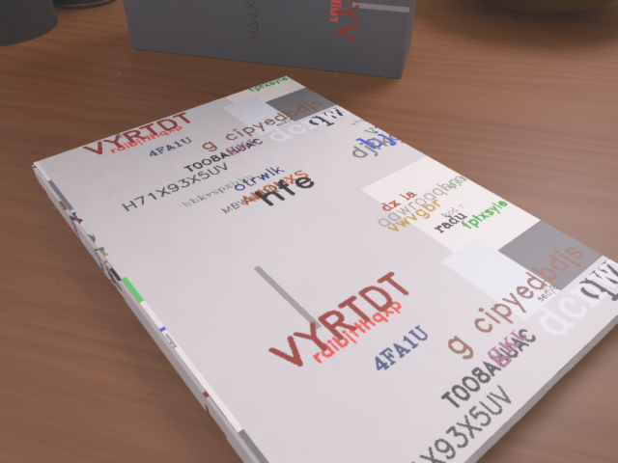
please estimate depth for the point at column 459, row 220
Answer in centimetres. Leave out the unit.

20.6

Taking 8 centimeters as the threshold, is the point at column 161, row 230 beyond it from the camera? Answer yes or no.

Yes

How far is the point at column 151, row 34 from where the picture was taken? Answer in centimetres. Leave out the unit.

34.3

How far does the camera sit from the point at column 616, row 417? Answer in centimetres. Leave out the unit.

15.6

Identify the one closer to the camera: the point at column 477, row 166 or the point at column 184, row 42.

point at column 477, row 166

